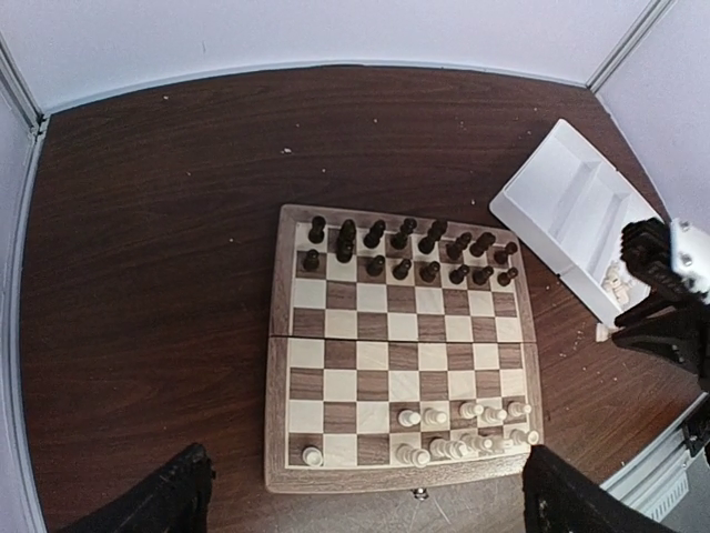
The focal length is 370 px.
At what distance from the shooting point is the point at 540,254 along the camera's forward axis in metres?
0.463

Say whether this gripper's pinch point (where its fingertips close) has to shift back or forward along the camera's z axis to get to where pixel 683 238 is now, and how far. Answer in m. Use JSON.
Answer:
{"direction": "forward", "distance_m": 0.065}

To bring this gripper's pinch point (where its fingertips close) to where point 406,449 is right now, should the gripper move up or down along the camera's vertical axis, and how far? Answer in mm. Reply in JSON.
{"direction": "down", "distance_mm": 106}

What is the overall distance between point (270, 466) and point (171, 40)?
56.2cm

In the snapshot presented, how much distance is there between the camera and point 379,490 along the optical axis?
0.993 feet

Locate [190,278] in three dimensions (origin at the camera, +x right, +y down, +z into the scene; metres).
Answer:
(-0.184, 0.001, 0.364)

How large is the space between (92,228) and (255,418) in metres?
0.291

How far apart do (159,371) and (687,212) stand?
99.2 cm

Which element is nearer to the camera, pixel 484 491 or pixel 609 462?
pixel 484 491

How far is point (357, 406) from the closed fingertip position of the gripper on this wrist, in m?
0.244

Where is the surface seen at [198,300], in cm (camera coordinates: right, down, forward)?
(-17.2, 2.3, 35.7)

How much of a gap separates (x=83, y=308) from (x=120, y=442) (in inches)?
5.84

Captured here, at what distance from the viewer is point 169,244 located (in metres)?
0.372

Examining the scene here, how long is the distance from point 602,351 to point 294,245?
427 millimetres

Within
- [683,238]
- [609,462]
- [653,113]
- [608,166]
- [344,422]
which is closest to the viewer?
[683,238]

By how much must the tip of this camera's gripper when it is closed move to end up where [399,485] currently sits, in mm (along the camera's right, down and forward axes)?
(31, 139, 214)

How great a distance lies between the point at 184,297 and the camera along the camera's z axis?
0.355 metres

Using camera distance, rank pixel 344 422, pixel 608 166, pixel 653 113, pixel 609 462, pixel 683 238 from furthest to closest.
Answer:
pixel 653 113 > pixel 608 166 > pixel 609 462 > pixel 344 422 > pixel 683 238

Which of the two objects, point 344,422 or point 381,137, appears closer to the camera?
point 344,422

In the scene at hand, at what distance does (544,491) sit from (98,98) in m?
0.668

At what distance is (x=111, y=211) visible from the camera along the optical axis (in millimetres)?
371

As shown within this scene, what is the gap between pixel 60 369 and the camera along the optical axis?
29.4 centimetres

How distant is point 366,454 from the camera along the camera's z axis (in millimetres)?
313

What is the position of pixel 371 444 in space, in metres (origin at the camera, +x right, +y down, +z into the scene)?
(0.005, 0.152, 0.317)

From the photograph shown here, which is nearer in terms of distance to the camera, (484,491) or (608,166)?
(484,491)

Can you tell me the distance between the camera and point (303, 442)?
1.004ft

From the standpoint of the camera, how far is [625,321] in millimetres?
249
